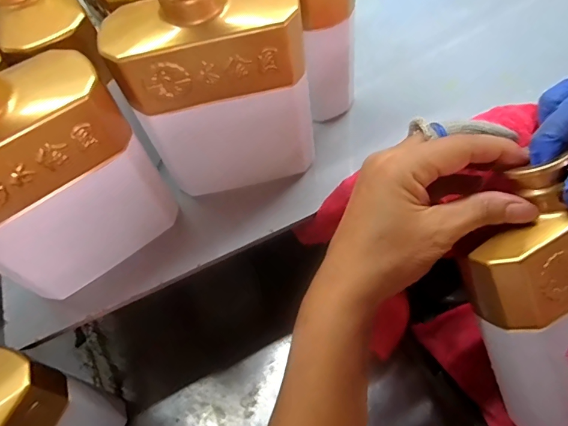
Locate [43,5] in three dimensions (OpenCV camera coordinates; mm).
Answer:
(-147, -128, 255)

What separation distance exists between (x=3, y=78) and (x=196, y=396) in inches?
11.10

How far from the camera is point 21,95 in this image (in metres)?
0.206

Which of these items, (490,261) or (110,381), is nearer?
(490,261)

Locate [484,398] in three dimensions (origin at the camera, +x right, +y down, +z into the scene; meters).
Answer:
(0.138, 0.127, 0.293)

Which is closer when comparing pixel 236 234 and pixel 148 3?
pixel 148 3

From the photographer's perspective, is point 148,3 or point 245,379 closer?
point 148,3

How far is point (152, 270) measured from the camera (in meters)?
0.315

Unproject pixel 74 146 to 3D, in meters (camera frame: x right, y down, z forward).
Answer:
(-0.109, -0.035, 0.221)

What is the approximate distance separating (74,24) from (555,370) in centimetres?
33.3

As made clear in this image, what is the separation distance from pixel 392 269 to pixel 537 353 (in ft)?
0.317

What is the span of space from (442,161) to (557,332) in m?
0.112

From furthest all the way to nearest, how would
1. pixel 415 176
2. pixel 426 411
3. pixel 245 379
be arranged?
pixel 245 379 → pixel 426 411 → pixel 415 176

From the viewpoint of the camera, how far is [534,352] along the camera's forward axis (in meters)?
0.230

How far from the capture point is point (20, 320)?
0.981ft

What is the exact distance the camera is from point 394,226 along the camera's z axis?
213mm

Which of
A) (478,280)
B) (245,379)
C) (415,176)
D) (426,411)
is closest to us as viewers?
(415,176)

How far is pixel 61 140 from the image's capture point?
214 mm

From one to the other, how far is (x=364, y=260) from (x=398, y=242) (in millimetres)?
20

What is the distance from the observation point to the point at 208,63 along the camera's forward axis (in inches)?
9.03

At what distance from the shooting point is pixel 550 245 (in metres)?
0.211

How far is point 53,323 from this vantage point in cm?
29.4

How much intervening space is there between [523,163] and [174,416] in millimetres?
328
